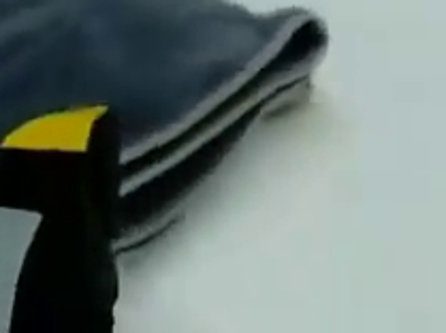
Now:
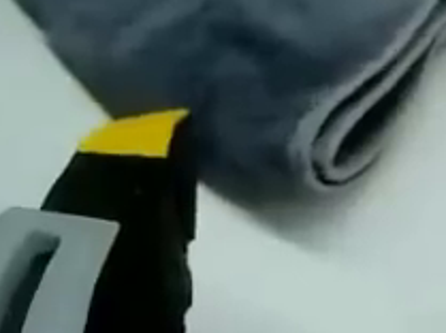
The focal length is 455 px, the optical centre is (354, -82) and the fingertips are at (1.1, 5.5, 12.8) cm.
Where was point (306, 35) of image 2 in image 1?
[127, 77]
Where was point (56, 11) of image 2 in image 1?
out of view
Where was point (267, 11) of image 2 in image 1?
[105, 40]
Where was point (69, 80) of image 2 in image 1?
out of view
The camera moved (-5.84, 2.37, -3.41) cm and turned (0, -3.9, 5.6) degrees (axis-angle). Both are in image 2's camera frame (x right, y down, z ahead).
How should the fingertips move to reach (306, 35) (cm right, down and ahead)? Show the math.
In image 1: (127, 77)
Lens distortion: too large to triangulate
Estimated depth ~ 21.9 cm
Right of the camera ~ -2.4 cm
Down from the camera ~ 5.8 cm
From the fingertips = (right, down, depth) - fingertips = (-2.4, 5.8, 21.9) - (1.1, 5.5, 12.8) = (-3.5, 0.3, 9.1) cm
Is that point where the fingertips would close? no
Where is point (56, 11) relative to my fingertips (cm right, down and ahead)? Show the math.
In image 1: out of view, so can't triangulate
Estimated depth ~ 23.0 cm
Right of the camera ~ -18.2 cm
Down from the camera ~ 5.7 cm
From the fingertips = (right, down, depth) - fingertips = (-18.2, 5.7, 23.0) - (1.1, 5.5, 12.8) = (-19.3, 0.2, 10.2) cm
Is that point where the fingertips would close? no
